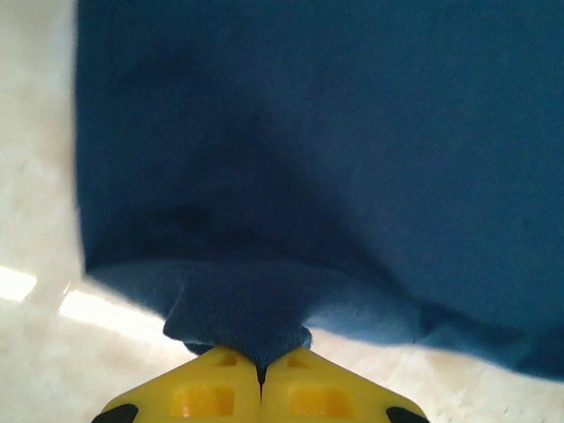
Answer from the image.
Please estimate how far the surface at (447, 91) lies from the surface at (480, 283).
13.2 cm.

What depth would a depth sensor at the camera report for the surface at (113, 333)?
20.7 cm.

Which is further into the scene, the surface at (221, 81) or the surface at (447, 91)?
The surface at (447, 91).

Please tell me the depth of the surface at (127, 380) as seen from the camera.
21.5 cm.

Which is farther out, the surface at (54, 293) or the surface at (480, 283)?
The surface at (480, 283).

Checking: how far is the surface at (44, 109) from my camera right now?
17.7 cm.

